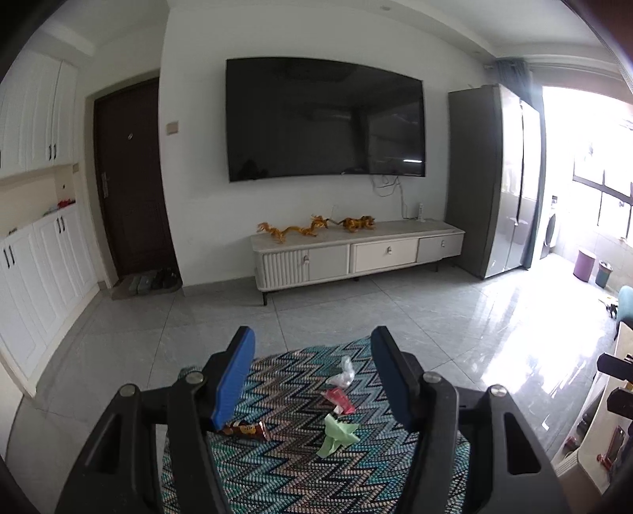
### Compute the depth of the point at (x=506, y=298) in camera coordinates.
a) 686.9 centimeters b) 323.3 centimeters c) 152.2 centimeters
c) 152.2 centimeters

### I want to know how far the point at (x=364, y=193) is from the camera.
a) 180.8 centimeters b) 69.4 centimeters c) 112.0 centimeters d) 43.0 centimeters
a) 180.8 centimeters

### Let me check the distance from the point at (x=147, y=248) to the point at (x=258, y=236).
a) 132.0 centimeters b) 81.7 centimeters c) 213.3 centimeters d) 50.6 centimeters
a) 132.0 centimeters

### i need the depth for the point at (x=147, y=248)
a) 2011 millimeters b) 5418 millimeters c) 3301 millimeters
a) 2011 millimeters

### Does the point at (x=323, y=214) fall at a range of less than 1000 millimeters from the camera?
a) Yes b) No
b) No

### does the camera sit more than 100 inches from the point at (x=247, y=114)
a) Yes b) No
b) No

